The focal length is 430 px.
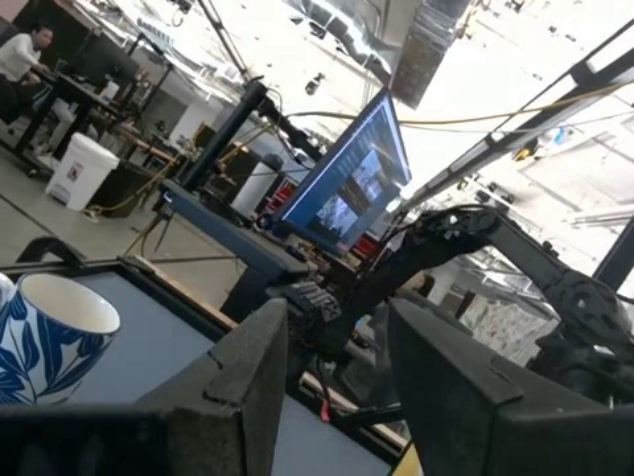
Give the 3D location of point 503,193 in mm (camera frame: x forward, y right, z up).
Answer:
(4541, 1948, 462)

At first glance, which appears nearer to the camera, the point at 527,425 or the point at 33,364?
the point at 527,425

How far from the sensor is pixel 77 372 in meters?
0.303

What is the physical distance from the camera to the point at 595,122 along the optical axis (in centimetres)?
328.7

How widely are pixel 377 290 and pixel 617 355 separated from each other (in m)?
0.358

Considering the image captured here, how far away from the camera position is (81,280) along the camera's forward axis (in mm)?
645

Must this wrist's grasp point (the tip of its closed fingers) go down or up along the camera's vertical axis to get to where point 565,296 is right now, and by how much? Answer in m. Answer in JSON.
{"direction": "down", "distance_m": 0.044}

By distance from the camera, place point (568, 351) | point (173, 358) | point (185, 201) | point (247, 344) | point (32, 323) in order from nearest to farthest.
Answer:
point (247, 344)
point (32, 323)
point (568, 351)
point (173, 358)
point (185, 201)

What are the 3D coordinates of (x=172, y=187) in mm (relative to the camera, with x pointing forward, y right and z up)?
(1131, -388, 136)

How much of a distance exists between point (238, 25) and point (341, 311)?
442.6 cm

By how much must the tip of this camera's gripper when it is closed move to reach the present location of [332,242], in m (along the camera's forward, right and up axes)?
(1.165, 0.038, 0.006)

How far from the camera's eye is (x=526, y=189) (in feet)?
14.758

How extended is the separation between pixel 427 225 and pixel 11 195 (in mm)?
3417

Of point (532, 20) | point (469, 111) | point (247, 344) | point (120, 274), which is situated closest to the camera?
point (247, 344)

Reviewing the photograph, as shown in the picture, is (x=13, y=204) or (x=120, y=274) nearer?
(x=120, y=274)

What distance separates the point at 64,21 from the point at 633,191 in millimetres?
5181

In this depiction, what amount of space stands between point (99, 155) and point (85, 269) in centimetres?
312.6

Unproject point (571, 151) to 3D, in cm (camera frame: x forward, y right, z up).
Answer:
(372.7, 217.1, 73.9)

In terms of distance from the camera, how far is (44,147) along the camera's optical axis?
12.858 feet

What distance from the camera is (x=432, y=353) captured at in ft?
0.258

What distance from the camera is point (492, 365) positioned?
0.071 meters

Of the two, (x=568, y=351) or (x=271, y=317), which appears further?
(x=568, y=351)

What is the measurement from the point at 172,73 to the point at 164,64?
0.131 metres

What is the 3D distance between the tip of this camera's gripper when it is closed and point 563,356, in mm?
434

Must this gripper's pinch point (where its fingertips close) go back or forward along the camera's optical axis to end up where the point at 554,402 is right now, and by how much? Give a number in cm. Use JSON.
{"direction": "back", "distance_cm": 5.1}

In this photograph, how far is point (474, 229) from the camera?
24.08 inches

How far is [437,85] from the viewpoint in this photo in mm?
3878
